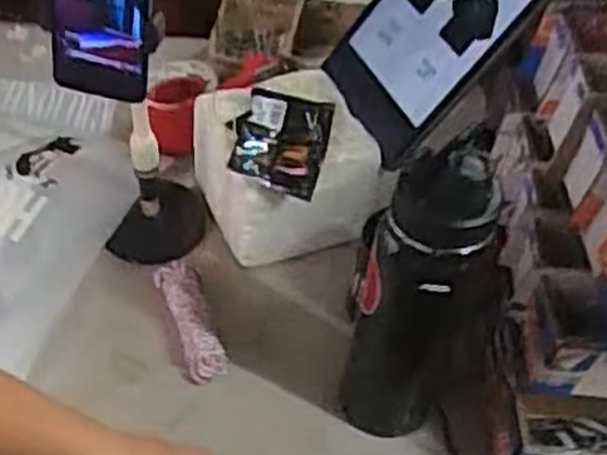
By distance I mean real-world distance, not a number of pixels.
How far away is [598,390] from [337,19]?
62.7 centimetres

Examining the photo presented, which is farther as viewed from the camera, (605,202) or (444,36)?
(444,36)

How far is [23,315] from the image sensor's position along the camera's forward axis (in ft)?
2.450

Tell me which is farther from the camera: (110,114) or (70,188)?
(110,114)

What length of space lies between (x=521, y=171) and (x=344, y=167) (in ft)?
0.527

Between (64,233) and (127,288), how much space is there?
0.081 metres

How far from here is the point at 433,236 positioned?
571 mm

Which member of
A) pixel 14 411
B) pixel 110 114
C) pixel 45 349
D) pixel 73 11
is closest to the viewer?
pixel 14 411

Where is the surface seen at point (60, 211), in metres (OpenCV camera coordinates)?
(-0.240, -0.017, 0.840)

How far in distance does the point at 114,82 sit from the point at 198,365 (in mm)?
254

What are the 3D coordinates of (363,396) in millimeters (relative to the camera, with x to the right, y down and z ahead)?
(56, 160, 818)

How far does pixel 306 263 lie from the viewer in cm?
88.0

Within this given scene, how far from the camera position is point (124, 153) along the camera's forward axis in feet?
2.997

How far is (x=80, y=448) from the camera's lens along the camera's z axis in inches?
19.68

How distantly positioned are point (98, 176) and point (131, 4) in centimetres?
30.0

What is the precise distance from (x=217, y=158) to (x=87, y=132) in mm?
222

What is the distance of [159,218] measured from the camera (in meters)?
0.855

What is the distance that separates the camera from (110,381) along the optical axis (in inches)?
30.03

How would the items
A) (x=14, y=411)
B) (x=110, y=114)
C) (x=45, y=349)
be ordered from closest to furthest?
(x=14, y=411) → (x=45, y=349) → (x=110, y=114)

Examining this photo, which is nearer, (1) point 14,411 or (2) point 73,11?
(1) point 14,411

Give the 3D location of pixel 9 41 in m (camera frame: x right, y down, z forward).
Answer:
(-0.365, -0.230, 1.064)

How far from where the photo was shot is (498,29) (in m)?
0.785

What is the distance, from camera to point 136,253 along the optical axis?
0.863 metres
